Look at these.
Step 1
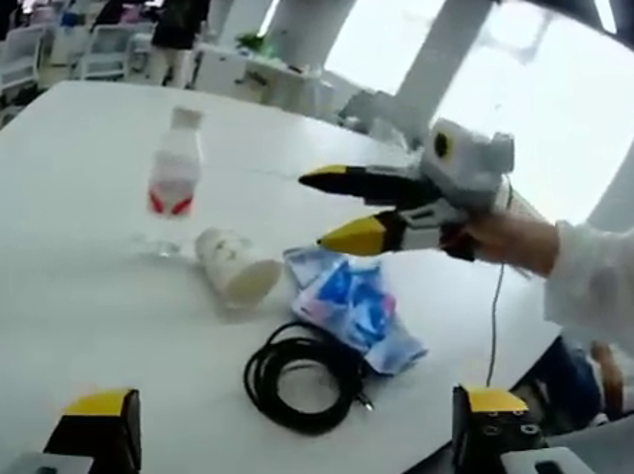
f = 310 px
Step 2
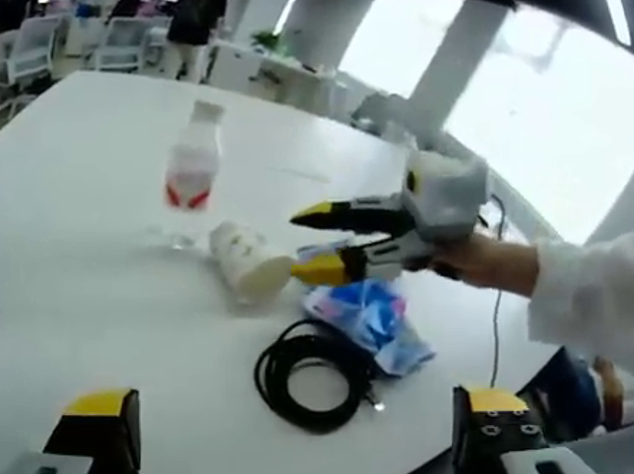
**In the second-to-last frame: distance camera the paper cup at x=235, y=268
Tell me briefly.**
Depth: 29.3 cm.

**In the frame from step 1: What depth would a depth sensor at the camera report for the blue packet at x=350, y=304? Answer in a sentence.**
It's 32.0 cm away.

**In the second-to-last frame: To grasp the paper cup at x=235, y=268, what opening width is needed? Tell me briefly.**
6.3 cm

